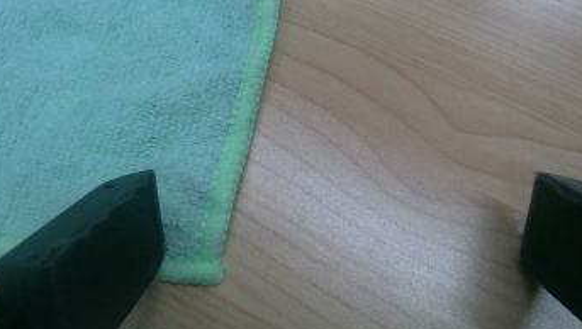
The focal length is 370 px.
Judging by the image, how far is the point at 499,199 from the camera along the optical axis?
0.102 meters

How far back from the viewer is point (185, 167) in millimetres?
108

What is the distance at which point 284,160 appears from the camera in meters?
0.108

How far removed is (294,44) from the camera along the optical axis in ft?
0.407

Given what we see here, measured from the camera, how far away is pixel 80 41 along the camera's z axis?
11.2cm

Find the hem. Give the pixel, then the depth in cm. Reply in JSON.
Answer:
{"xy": [246, 119], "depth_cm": 11.4}

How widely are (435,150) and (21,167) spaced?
113 millimetres

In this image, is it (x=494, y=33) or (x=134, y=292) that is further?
(x=494, y=33)

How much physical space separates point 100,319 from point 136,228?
0.057 ft

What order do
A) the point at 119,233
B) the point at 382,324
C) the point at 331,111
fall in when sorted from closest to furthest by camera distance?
the point at 119,233 < the point at 382,324 < the point at 331,111

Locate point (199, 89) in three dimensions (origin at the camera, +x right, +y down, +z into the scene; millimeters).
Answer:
(-29, -24, 117)

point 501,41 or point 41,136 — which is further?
point 501,41

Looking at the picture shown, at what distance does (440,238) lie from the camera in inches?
3.88

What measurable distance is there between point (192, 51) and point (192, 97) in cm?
1.7

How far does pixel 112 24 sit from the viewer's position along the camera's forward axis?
11.5 cm

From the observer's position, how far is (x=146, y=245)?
78 mm

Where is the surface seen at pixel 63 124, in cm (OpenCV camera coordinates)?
(-6.1, -1.1, 10.1)

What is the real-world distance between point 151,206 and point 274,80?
5.8 cm
